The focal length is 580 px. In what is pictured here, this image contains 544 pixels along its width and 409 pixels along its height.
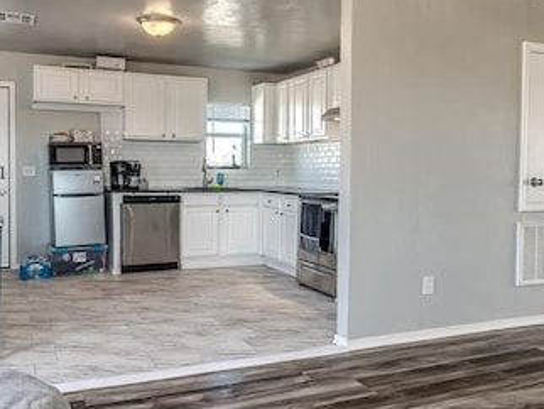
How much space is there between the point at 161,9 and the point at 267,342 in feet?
8.79

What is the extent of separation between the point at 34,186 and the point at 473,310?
4794 millimetres

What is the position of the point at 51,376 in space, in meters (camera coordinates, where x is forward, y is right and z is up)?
(3.15, -1.19, -0.92)

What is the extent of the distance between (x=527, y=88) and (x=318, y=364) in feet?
8.47

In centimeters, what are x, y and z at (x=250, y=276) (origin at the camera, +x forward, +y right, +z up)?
(622, -23, -76)

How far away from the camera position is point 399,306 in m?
3.98

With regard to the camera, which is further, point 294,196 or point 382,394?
point 294,196

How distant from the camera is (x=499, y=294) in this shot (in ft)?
14.3

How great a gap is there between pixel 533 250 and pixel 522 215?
28 cm

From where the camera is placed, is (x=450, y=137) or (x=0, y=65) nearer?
(x=450, y=137)

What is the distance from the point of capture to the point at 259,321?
438 cm

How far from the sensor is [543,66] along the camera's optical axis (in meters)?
4.40

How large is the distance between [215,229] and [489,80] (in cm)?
352

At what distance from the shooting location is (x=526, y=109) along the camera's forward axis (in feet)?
14.3

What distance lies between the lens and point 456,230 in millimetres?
4163

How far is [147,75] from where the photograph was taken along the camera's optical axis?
6.63m

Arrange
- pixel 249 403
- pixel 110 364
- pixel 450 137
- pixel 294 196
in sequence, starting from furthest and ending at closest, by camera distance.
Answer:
1. pixel 294 196
2. pixel 450 137
3. pixel 110 364
4. pixel 249 403

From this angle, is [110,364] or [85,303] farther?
[85,303]

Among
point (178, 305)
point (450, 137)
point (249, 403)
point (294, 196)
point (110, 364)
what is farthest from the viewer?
point (294, 196)

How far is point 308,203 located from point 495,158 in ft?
6.02

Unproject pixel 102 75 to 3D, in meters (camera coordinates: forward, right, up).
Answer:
(6.41, -1.90, 1.45)

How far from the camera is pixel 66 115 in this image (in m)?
6.59

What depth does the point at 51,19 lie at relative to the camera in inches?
190
